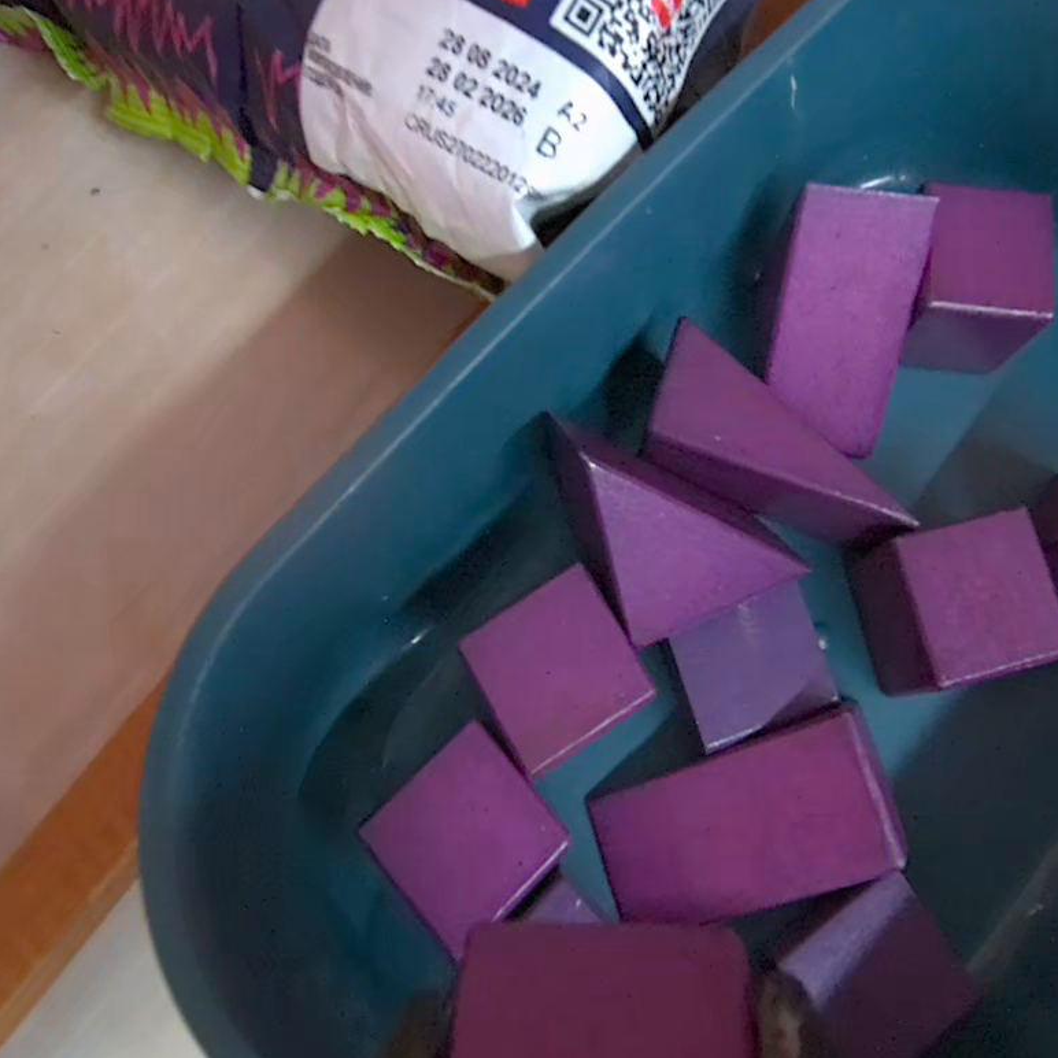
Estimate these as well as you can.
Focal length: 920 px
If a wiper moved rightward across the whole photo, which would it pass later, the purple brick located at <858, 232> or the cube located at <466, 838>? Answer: The purple brick.
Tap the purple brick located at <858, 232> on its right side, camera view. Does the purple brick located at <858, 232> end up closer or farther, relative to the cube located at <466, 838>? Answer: Closer.
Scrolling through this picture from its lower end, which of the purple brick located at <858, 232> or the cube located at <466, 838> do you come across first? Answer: The cube.
